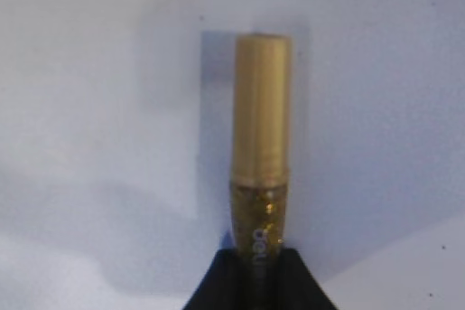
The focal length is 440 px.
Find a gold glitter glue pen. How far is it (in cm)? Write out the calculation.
Pixel: (259, 176)
Edges: (232, 217), (284, 220)
Span in the image = √((284 − 232)² + (220 − 217)²) = 52 px
Actual span ≈ 1.3 cm
Distance = focal length × actual span ÷ span in the image = 440 × 1.3 ÷ 52 = 11.0 cm
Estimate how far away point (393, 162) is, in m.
0.11
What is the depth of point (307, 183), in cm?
11.3
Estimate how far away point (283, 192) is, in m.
0.11
